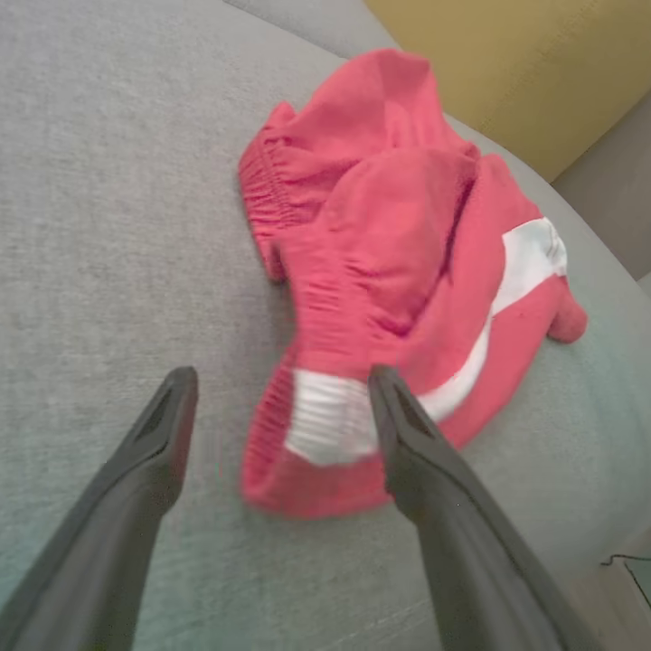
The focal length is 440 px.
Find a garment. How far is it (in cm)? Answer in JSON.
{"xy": [398, 244], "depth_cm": 15.6}
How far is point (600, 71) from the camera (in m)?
0.697
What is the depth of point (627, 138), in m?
0.807
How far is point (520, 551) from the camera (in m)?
0.062
